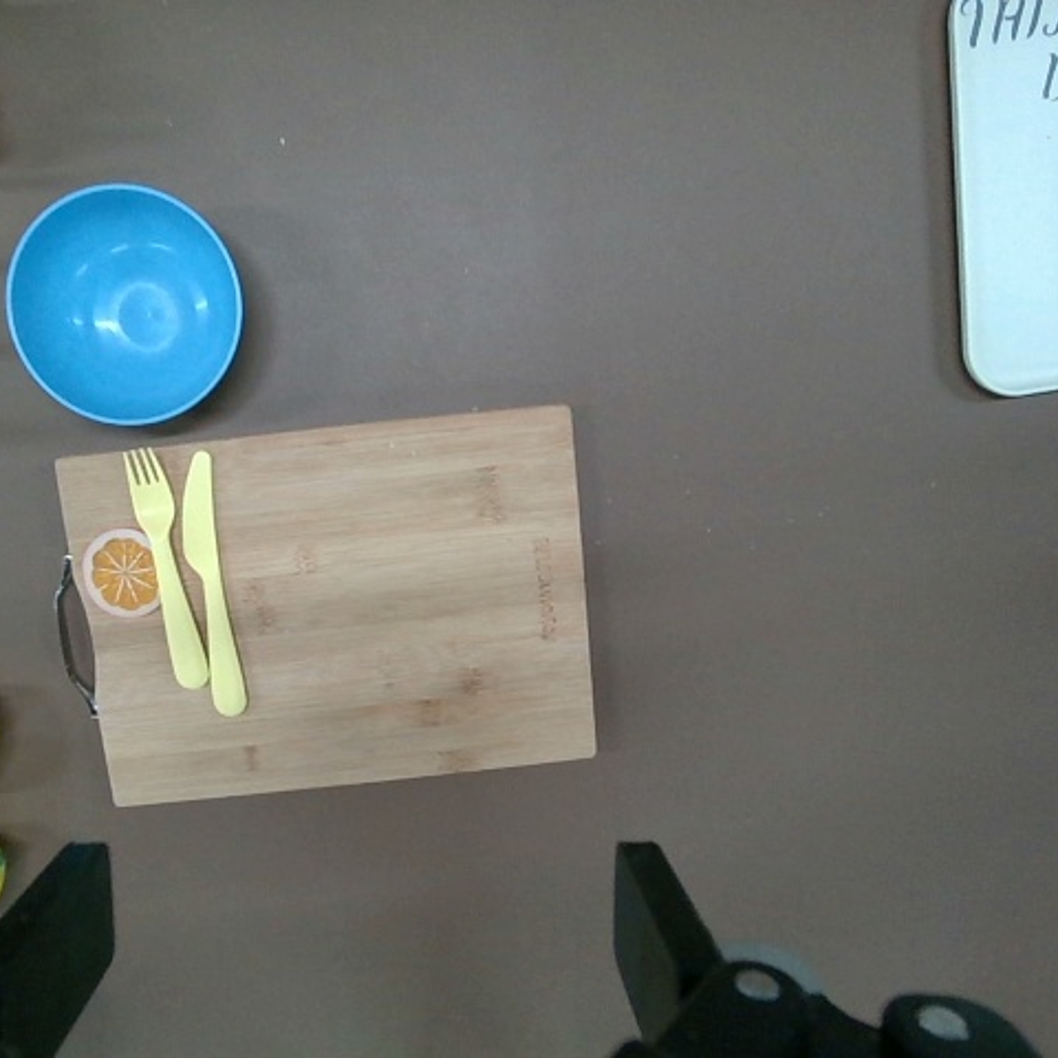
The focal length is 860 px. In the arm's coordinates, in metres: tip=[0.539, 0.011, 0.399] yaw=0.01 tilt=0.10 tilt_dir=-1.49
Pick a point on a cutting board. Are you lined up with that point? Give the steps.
Cutting board: pixel (404, 556)
Where the gripper would land: (398, 522)
Gap right in the picture ≈ 0.003 m
Gap up in the picture ≈ -0.022 m
Picture right, in the arm's axes = (cos(yaw), sin(yaw)) = (cos(0.01), sin(0.01)) = (1.000, 0.010)
Picture up, in the arm's axes = (-sin(yaw), cos(yaw)) = (-0.010, 1.000)
Move = gap right × picture right + gap up × picture up = 0.003 × (1.000, 0.010) + (-0.022) × (-0.010, 1.000) = (0.003, -0.022) m
Target = tip + move = (0.539, 0.011) + (0.003, -0.022) = (0.542, -0.011) m
Length of the move = √(0.003² + (-0.022)²) = 0.022 m
Lined up (within 0.02 m)? 0.022 ≥ 0.02, so no
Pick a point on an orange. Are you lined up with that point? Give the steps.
Orange: pixel (120, 571)
Where the gripper would land: (398, 522)
Gap right in the picture ≈ -0.179 m
Gap up in the picture ≈ -0.026 m
Picture right, in the arm's axes = (cos(yaw), sin(yaw)) = (cos(0.01), sin(0.01)) = (1.000, 0.010)
Picture up, in the arm's axes = (-sin(yaw), cos(yaw)) = (-0.010, 1.000)
Move = gap right × picture right + gap up × picture up = -0.179 × (1.000, 0.010) + (-0.026) × (-0.010, 1.000) = (-0.179, -0.028) m
Target = tip + move = (0.539, 0.011) + (-0.179, -0.028) = (0.360, -0.017) m
Length of the move = √((-0.179)² + (-0.028)²) = 0.181 m
Lined up (within 0.02 m)? 0.181 ≥ 0.02, so no
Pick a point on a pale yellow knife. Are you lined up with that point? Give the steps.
Pale yellow knife: pixel (199, 505)
Where the gripper would land: (398, 522)
Gap right in the picture ≈ -0.126 m
Gap up in the picture ≈ 0.014 m
Picture right, in the arm's axes = (cos(yaw), sin(yaw)) = (cos(0.01), sin(0.01)) = (1.000, 0.010)
Picture up, in the arm's axes = (-sin(yaw), cos(yaw)) = (-0.010, 1.000)
Move = gap right × picture right + gap up × picture up = -0.126 × (1.000, 0.010) + 0.014 × (-0.010, 1.000) = (-0.126, 0.013) m
Target = tip + move = (0.539, 0.011) + (-0.126, 0.013) = (0.413, 0.024) m
Length of the move = √((-0.126)² + 0.013²) = 0.127 m
Lined up (within 0.02 m)? 0.127 ≥ 0.02, so no
